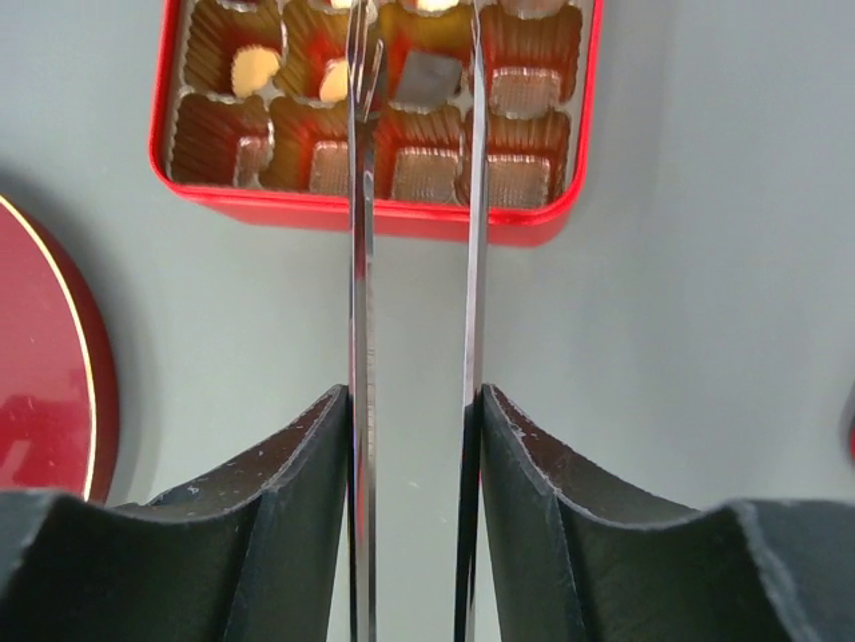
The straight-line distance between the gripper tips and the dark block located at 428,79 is 0.169 m.
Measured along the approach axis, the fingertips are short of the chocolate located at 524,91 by 0.168 m.
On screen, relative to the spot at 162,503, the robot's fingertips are higher.
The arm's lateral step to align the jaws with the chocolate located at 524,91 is 0.051 m right.
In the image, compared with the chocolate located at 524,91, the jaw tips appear lower.
